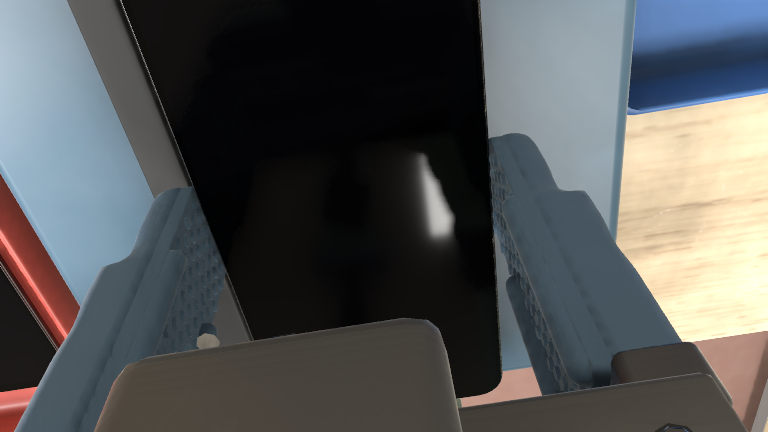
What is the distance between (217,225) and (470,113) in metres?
0.07

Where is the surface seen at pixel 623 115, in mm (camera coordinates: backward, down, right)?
(-179, -30, 72)

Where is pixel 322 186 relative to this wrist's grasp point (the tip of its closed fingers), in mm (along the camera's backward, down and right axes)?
(8, -5, -6)

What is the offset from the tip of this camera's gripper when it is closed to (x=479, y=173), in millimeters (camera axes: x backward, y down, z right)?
(8, -8, 33)

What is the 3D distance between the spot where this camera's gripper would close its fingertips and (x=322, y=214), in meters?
0.008

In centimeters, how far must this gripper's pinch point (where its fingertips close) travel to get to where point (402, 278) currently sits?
2.6

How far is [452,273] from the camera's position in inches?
6.61

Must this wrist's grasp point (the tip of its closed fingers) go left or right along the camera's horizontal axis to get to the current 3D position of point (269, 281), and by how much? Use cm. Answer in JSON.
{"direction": "left", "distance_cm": 2.3}

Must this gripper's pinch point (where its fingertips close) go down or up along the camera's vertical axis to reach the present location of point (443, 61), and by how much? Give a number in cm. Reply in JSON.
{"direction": "up", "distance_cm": 3.2}

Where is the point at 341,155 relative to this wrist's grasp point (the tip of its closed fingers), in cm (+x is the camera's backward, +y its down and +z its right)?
(1.3, -1.2, -0.1)

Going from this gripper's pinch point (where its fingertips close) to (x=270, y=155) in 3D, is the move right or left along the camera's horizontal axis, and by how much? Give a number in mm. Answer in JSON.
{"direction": "left", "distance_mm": 18}

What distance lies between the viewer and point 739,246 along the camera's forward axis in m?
0.29

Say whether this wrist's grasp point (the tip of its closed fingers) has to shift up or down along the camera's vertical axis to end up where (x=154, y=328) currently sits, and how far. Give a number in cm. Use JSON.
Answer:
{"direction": "down", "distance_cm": 2.3}

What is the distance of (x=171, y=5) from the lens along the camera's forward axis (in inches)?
4.86

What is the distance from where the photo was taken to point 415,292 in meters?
0.17

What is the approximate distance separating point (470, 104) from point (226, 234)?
0.07 metres

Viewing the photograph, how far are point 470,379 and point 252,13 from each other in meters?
0.13

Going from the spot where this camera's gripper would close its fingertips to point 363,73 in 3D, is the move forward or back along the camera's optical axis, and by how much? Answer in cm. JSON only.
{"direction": "back", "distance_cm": 2.4}

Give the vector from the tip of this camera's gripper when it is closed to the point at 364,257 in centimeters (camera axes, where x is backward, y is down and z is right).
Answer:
(-0.5, 1.4, 0.4)

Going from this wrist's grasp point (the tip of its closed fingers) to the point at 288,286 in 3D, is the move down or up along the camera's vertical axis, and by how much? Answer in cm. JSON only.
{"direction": "down", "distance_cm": 2.2}
